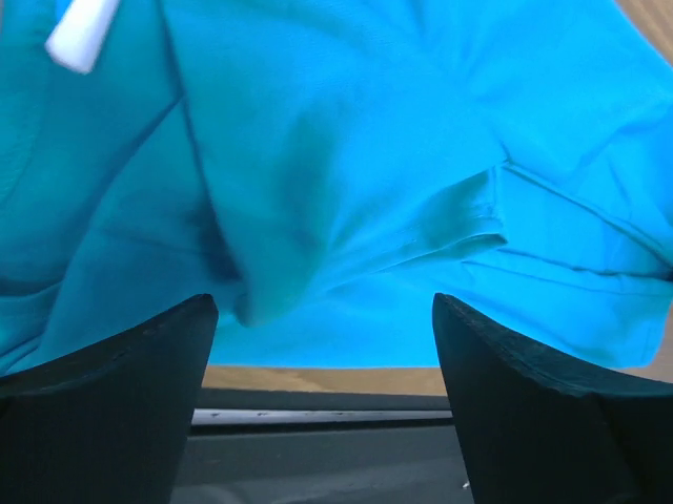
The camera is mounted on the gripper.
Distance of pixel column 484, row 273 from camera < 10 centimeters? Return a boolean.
false
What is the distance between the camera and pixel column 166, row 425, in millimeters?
110 millimeters
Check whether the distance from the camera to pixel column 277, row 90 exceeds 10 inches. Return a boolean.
false
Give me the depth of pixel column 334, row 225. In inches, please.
7.0 inches
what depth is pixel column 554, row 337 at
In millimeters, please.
353 millimeters
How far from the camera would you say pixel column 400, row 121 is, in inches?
7.0 inches
